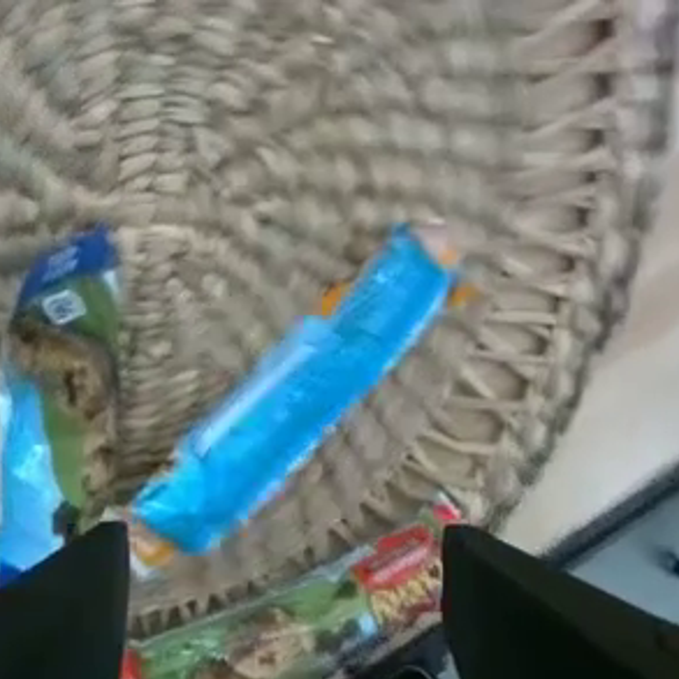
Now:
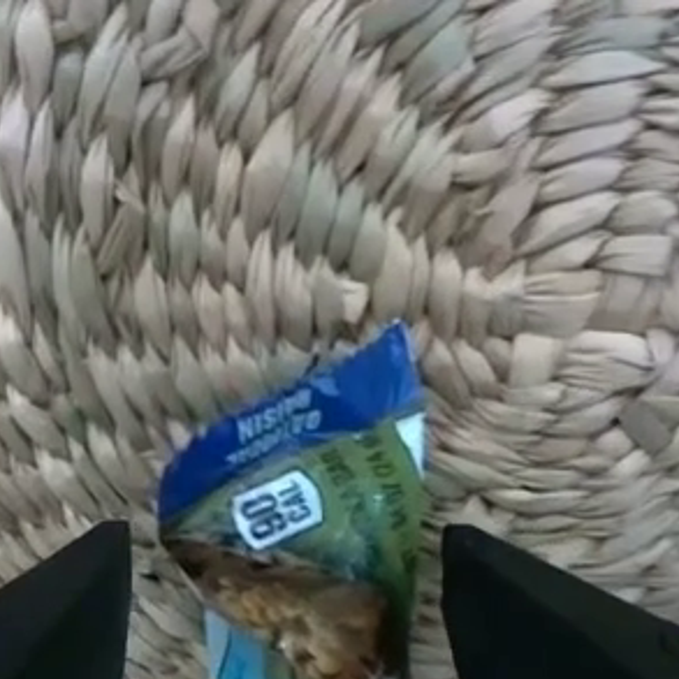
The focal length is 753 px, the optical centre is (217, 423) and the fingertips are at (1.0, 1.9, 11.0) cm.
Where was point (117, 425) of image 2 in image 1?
out of view
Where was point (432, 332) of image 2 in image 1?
[74, 227]
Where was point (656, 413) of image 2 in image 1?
[193, 267]
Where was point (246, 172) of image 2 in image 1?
out of view
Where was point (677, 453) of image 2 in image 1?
[205, 288]
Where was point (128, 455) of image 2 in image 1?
out of view
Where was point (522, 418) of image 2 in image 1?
[127, 273]
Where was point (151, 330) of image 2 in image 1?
out of view
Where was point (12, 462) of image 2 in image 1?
out of view
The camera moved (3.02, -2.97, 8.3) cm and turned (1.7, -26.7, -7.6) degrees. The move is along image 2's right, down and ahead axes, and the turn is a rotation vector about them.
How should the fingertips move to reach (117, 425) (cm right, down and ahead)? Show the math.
Same point in image 1: out of view, so can't triangulate
Depth by eye ~ 11.1 cm
Right of the camera = (x - centre x) * depth / focal length = (117 - 217) * 11.1 / 753 = -1.5 cm
Down from the camera = (y - centre y) * depth / focal length = (425 - 423) * 11.1 / 753 = 0.0 cm
Offset = (right, down, depth) - fingertips = (-1.5, 0.0, 11.1) - (1.0, 1.9, 11.0) = (-2.5, -1.9, 0.1) cm
Between the fingers? maybe
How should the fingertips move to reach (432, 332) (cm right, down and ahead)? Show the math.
Same point in image 1: (74, 227)
Lens distortion: small
Without the rotation = (74, 227) rotated by (-1.7, 26.7, 7.6) degrees = (458, 252)
Disparity in y = 252 - 332 = -80 px
Pixels from centre = 252 - 423 = -171 px
Depth = (focal length * move down - pixels from centre * move ahead) / disparity = (753 * (-2.97) - (-171) * 8.3) / (-80) = (-2236.41 - (-1419.3)) / (-80) = -817.11 / (-80) = 10.2 cm
Right of the camera = (x - centre x) * depth / focal length = (432 - 217) * 10.2 / 753 = 2.9 cm
Down from the camera = (y - centre y) * depth / focal length = (332 - 423) * 10.2 / 753 = -1.2 cm
Offset = (right, down, depth) - fingertips = (2.9, -1.2, 10.2) - (1.0, 1.9, 11.0) = (1.9, -3.1, -0.8) cm
Between the fingers? no
